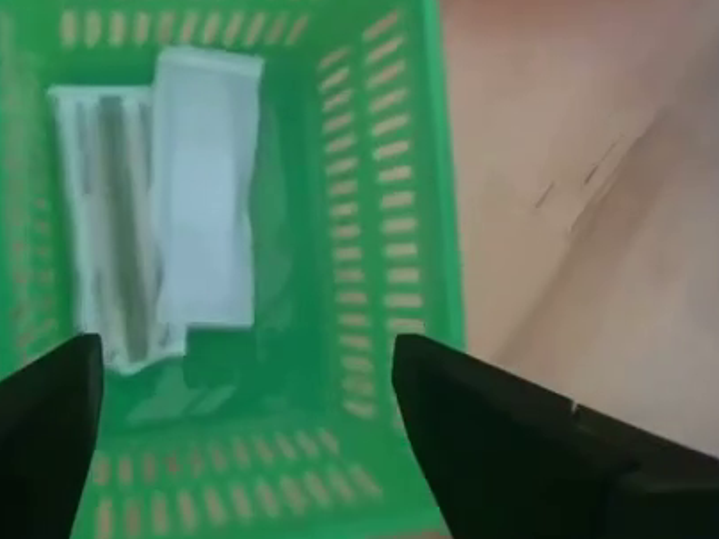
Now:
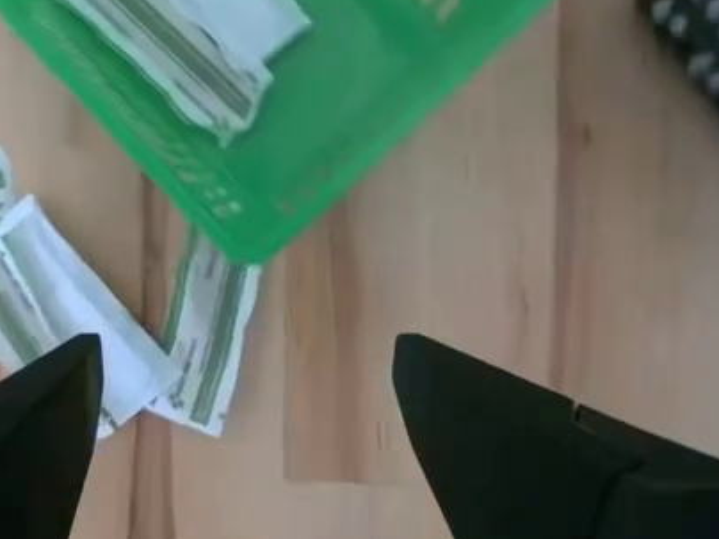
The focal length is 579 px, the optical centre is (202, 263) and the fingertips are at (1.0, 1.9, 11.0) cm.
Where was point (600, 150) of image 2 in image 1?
out of view
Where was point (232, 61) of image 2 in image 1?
[161, 306]
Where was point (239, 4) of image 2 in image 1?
[206, 254]
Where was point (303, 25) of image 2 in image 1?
[243, 325]
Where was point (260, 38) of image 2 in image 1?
[201, 303]
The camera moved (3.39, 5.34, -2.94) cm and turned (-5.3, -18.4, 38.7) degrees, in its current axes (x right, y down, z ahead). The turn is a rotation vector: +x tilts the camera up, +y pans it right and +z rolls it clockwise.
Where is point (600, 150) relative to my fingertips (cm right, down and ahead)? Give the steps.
Match in image 1: out of view, so can't triangulate
Estimated depth ≈ 19.4 cm
Right of the camera ≈ 13.5 cm
Down from the camera ≈ -3.8 cm
Offset = (right, down, depth) - fingertips = (13.5, -3.8, 19.4) - (1.0, 1.9, 11.0) = (12.5, -5.7, 8.4) cm
Between the fingers? no
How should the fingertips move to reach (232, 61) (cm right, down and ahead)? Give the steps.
Match in image 1: (161, 306)
Lens distortion: small
Without the rotation = (161, 306) rotated by (5.3, 18.4, -38.7) degrees = (355, 211)
Shift in y = 211 - 61 = 150 px
Pixels from centre = 211 - 263 = -52 px
Depth = (focal length * move down - pixels from centre * move ahead) / shift = (579 * 5.34 - (-52) * (-2.94)) / 150 = (3091.86 - 152.88) / 150 = 2938.98 / 150 = 19.6 cm
Right of the camera = (x - centre x) * depth / focal length = (232 - 202) * 19.6 / 579 = 1.0 cm
Down from the camera = (y - centre y) * depth / focal length = (61 - 263) * 19.6 / 579 = -6.8 cm
Offset = (right, down, depth) - fingertips = (1.0, -6.8, 19.6) - (1.0, 1.9, 11.0) = (0.0, -8.7, 8.6) cm
Between the fingers? no
